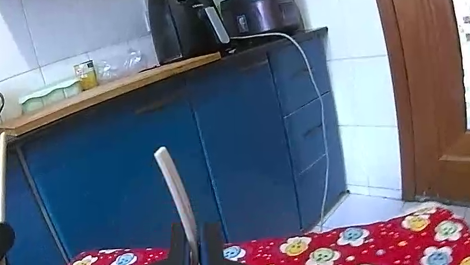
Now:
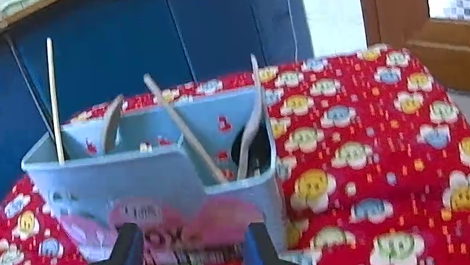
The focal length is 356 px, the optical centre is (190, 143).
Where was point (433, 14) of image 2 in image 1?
out of view
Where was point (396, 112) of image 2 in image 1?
out of view
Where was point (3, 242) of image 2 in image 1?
out of view
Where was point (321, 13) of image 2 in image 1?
[354, 125]
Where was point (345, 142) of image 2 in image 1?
out of view
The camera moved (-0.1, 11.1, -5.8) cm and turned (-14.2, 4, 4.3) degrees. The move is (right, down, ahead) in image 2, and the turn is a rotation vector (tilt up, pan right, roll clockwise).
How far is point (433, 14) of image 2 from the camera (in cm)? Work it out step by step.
Match in image 1: out of view, so can't triangulate
Depth by eye ≈ 110.9 cm
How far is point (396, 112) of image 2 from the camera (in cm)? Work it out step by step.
Match in image 1: out of view, so can't triangulate
Depth by eye ≈ 33.2 cm
